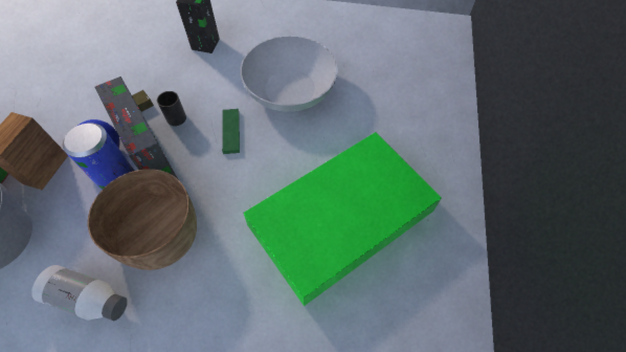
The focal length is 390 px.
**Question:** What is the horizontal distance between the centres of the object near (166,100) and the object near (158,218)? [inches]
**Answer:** 8

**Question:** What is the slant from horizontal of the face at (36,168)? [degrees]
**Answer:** 90

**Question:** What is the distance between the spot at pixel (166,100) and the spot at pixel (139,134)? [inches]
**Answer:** 6

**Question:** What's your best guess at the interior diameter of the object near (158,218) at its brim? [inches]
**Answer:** 5

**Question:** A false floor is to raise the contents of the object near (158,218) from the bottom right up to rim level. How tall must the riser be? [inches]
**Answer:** 3

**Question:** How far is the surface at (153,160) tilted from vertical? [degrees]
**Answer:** 0

